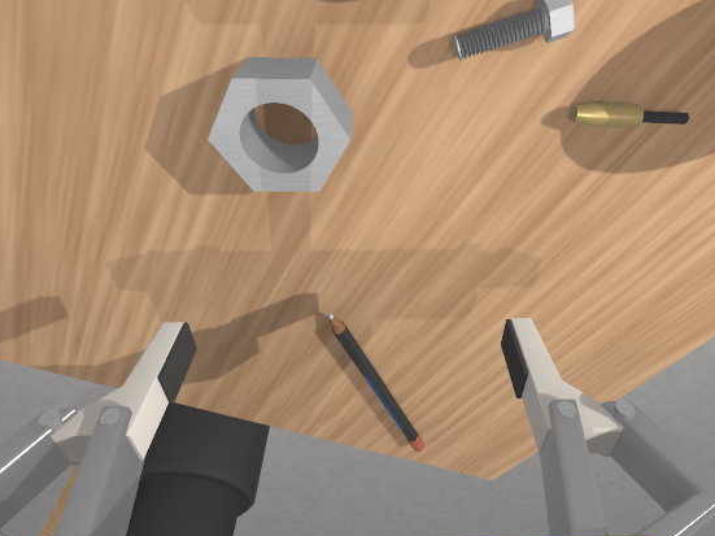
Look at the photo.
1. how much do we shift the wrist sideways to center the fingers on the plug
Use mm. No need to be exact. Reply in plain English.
The arm's lateral step to align the jaws with the plug is 92 mm right.
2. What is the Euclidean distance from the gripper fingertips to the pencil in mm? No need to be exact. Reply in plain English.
The gap from the gripper tips to the pencil is around 108 mm.
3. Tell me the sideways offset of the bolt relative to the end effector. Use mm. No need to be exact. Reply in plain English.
Relative to the jaws, the side-to-side position of the bolt is 53 mm right.
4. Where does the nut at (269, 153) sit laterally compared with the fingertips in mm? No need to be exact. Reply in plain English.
In the left-right direction, the nut at (269, 153) is displaced from the claw by 27 mm left.
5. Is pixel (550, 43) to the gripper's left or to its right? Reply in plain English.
In this image, pixel (550, 43) sits on the gripper's right.
